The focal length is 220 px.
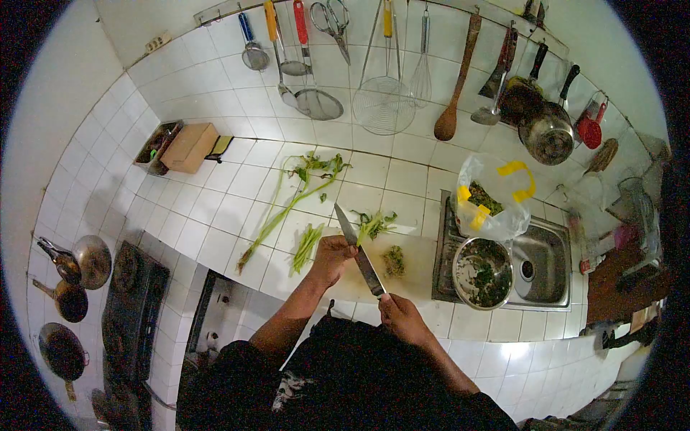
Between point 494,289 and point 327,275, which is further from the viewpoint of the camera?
point 494,289

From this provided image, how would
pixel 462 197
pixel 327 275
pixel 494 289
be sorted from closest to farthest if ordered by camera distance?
pixel 327 275
pixel 462 197
pixel 494 289

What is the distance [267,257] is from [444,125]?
0.704 metres

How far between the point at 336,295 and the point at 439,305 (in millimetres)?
321

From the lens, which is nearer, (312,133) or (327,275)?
(327,275)

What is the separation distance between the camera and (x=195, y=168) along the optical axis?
2.999 ft

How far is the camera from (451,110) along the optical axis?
53.4cm

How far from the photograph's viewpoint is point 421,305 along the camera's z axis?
595 mm

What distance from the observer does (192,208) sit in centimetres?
81.9

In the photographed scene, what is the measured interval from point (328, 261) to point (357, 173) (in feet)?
1.549

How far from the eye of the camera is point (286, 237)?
72.1 centimetres

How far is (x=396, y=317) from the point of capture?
1.163 feet

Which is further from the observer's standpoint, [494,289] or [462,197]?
[494,289]

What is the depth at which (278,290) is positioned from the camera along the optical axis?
25.61 inches

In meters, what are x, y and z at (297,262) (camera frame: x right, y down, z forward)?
(-0.133, 0.159, 0.687)

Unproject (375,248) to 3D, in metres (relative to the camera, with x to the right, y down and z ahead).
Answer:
(0.113, 0.110, 0.670)

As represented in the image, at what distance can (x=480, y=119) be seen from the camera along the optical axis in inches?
18.55

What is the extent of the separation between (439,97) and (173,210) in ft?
3.789

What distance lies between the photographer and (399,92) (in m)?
0.541

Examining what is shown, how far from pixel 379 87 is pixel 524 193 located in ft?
1.830

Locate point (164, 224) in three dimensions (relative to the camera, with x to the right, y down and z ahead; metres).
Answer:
(-0.816, 0.056, 0.802)

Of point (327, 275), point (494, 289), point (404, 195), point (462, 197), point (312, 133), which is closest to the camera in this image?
point (327, 275)

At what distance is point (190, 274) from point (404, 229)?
3.267 ft
